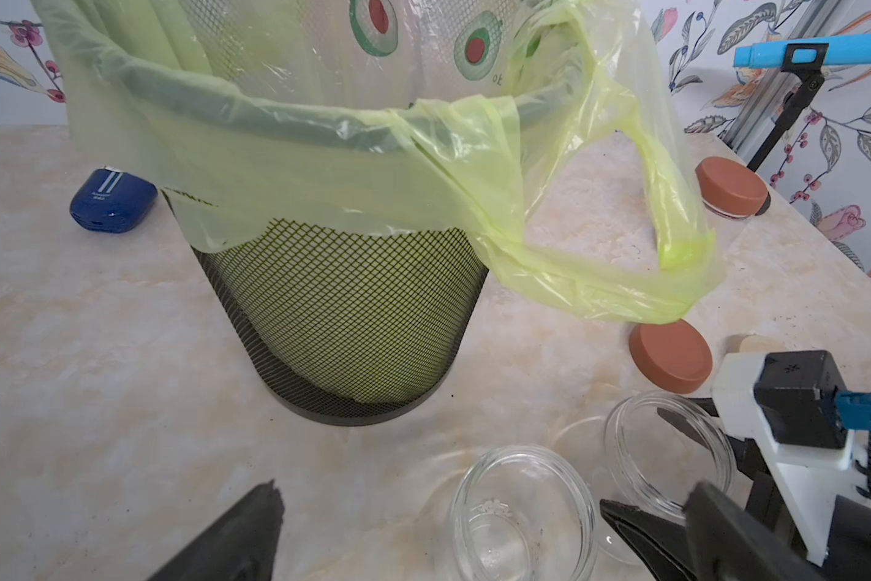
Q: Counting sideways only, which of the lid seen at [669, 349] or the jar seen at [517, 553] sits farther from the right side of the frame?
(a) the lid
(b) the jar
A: (b) the jar
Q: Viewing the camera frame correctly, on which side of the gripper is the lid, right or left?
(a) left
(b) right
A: (b) right
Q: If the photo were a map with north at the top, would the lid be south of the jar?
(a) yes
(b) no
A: (b) no
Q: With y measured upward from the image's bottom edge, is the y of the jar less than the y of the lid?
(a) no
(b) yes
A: (b) yes
